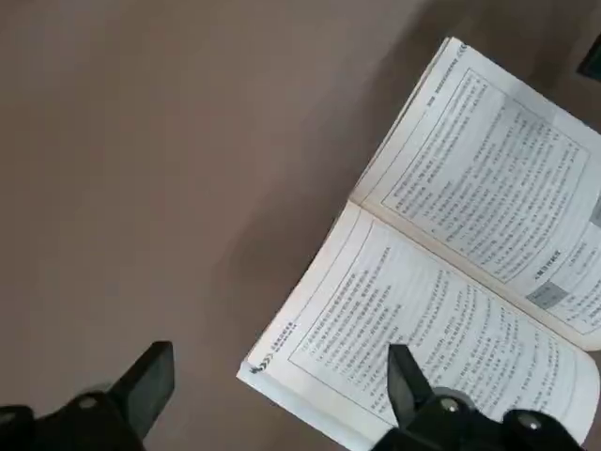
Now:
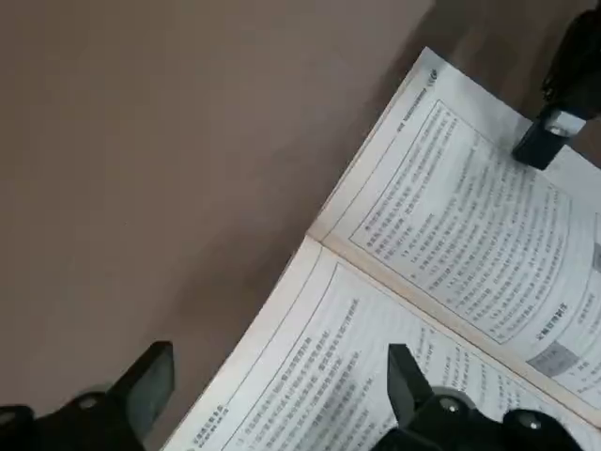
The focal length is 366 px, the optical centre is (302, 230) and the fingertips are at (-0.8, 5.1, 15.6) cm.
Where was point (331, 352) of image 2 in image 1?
[370, 285]
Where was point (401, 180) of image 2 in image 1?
[426, 154]
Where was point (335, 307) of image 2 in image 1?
[372, 253]
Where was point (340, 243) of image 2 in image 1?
[374, 206]
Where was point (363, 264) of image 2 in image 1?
[393, 222]
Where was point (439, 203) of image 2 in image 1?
[457, 172]
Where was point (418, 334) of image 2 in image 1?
[436, 275]
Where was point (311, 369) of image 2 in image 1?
[355, 297]
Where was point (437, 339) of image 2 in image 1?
[451, 279]
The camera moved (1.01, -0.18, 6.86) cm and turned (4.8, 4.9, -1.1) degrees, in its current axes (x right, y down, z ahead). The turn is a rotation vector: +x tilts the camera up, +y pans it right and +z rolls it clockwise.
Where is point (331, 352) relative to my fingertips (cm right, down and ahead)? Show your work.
Match in image 1: (370, 285)
Lens distortion: small
Corrected for the turn = (370, 285) rotated by (-4.8, -4.9, 1.1) degrees = (338, 317)
Shift in y = 317 - 352 = -35 px
Pixels from centre = 317 - 230 = 87 px
Depth = (focal length × move down - pixels from centre × move ahead) / shift = (366 × (-0.18) - 87 × 6.86) / (-35) = (-65.88 - 596.82) / (-35) = -662.7 / (-35) = 18.9 cm
Right of the camera = (x - centre x) × depth / focal length = (331 - 302) × 18.9 / 366 = 1.5 cm
Down from the camera = (y - centre y) × depth / focal length = (352 - 230) × 18.9 / 366 = 6.3 cm
From the fingertips = (right, down, depth) - fingertips = (1.5, 6.3, 18.9) - (-0.8, 5.1, 15.6) = (2.3, 1.2, 3.3) cm
Between the fingers? no
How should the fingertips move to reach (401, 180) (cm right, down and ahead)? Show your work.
Match in image 1: (426, 154)
Lens distortion: small
Corrected for the turn = (426, 154) rotated by (-4.8, -4.9, 1.1) degrees = (392, 189)
Shift in x = 392 - 401 = -9 px, too small to triangulate
Depth ≈ 23.0 cm
Right of the camera = (x - centre x) × depth / focal length = (401 - 302) × 23.0 / 366 = 6.2 cm
Down from the camera = (y - centre y) × depth / focal length = (180 - 230) × 23.0 / 366 = -3.1 cm
From the fingertips = (right, down, depth) - fingertips = (6.2, -3.1, 23.0) - (-0.8, 5.1, 15.6) = (7.0, -8.2, 7.4) cm
Between the fingers? no
